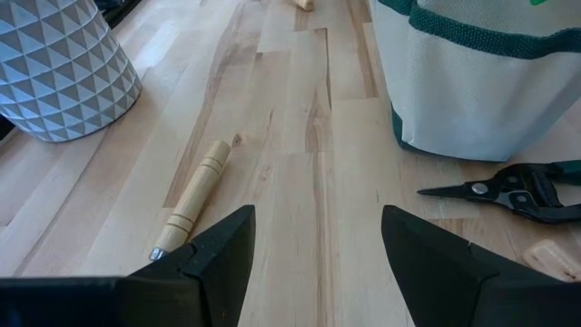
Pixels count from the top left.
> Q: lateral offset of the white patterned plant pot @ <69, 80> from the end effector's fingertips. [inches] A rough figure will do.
8 in to the left.
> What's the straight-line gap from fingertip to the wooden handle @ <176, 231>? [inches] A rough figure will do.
5 in.
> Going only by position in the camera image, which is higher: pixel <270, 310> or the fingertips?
The fingertips.
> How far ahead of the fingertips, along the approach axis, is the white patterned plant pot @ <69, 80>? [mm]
177 mm.
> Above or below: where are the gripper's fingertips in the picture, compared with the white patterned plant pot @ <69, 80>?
Below.
